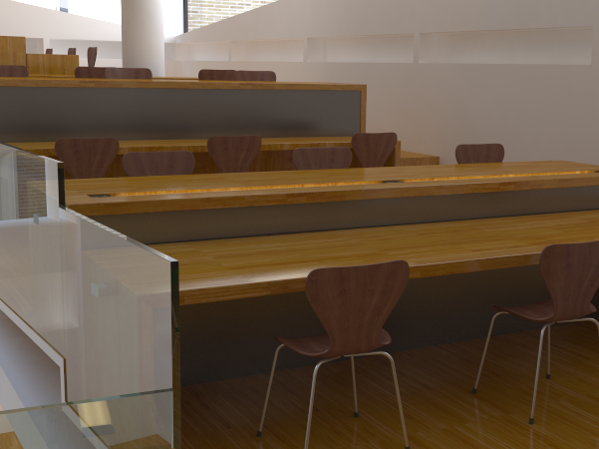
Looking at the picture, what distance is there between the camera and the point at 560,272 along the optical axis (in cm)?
326

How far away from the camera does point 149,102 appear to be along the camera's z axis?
21.0ft

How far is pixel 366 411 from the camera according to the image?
3.43 meters

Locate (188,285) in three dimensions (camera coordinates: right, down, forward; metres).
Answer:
(-0.36, 0.20, 2.92)

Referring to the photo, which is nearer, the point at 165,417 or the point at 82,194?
the point at 165,417

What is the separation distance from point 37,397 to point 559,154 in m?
3.95

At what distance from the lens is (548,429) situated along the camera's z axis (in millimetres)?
3257

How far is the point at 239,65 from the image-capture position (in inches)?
449

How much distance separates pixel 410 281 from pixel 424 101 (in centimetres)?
389

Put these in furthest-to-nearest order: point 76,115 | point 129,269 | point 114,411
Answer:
point 76,115, point 129,269, point 114,411

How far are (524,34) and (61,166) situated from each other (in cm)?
451

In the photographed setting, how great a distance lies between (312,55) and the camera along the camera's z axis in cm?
974

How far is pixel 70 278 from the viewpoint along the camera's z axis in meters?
3.36

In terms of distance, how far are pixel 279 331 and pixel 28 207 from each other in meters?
1.18

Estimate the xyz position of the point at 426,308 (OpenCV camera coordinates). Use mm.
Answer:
(607, 404, 4203)

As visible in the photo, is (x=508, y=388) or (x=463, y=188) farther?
(x=463, y=188)

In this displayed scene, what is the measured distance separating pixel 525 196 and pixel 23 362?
262cm

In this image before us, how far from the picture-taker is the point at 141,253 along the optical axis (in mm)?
2687

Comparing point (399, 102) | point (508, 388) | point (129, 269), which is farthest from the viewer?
point (399, 102)

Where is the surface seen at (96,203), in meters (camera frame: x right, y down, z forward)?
(-0.78, -0.08, 3.47)

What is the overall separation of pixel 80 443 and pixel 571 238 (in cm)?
230

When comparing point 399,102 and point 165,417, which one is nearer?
point 165,417

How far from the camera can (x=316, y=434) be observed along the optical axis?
10.6ft
